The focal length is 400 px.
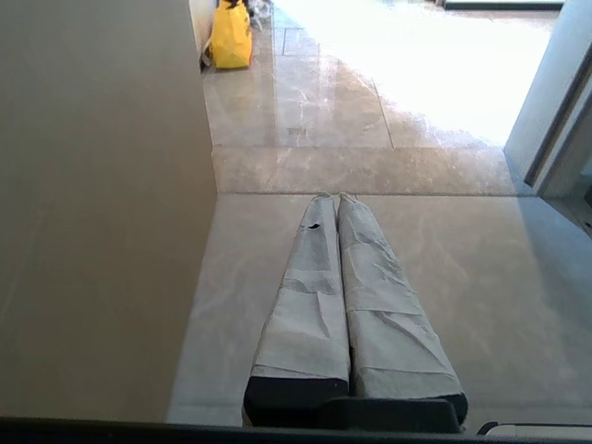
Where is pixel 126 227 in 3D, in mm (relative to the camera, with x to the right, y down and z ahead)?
(-234, 7, 550)

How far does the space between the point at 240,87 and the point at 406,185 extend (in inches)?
34.84

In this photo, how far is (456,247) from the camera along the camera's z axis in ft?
3.391

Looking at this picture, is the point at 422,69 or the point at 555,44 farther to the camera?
the point at 422,69

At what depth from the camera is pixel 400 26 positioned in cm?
232.1

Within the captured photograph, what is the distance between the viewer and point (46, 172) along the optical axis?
0.373 meters

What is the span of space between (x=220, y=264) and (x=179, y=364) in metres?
0.267

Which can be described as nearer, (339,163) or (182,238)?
(182,238)

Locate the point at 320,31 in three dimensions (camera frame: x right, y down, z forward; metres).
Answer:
(0.134, -1.062, 2.242)

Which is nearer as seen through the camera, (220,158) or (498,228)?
(498,228)

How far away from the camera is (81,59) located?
17.18 inches

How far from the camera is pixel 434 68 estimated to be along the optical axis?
188.0cm

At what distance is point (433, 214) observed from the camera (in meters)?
1.125

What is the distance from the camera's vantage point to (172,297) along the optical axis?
755mm

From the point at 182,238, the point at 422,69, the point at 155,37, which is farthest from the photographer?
the point at 422,69

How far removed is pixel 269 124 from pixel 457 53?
1.157 m

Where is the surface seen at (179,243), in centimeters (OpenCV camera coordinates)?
(-23.4, 4.3, 80.2)

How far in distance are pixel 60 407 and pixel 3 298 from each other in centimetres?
14.5

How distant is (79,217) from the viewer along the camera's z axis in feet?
1.413

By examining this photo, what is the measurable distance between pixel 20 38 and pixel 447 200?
1.077 metres

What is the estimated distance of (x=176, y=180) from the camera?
788 mm

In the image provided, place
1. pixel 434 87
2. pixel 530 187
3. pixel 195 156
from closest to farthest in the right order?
1. pixel 195 156
2. pixel 530 187
3. pixel 434 87

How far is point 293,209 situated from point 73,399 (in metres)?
0.789
